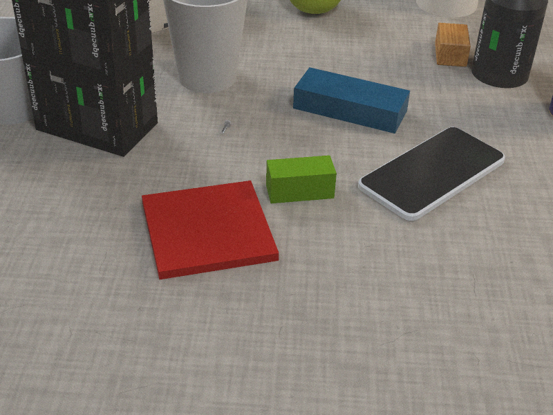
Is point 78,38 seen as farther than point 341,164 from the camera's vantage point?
No

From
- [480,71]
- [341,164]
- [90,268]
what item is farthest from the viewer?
[480,71]

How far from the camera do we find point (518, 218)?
74.0cm

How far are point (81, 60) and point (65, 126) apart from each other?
8.4 cm

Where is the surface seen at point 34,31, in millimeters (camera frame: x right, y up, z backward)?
(-214, 155, -744)

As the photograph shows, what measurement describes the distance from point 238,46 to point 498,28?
0.27 meters

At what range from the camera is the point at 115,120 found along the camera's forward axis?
0.77 metres

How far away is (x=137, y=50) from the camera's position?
75.7 centimetres

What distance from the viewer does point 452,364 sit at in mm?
612

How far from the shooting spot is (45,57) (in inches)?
29.77

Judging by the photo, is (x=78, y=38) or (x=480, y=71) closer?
(x=78, y=38)

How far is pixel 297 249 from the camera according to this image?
0.70 m

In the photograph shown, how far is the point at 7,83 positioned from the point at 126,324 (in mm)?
293

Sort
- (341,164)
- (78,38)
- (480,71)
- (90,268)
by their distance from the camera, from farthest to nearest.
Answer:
(480,71) > (341,164) > (78,38) > (90,268)

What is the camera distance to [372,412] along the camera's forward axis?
1.892 ft

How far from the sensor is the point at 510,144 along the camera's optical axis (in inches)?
32.56

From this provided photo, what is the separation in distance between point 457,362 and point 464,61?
1.408ft

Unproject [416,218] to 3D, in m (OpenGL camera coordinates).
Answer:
(0.121, -0.009, -0.731)

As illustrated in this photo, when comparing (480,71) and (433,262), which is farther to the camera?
(480,71)

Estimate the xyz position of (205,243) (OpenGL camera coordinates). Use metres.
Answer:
(-0.058, -0.029, -0.690)

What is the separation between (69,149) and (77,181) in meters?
0.05

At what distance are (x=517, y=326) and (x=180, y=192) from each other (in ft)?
0.99

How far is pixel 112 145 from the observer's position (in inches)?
31.02
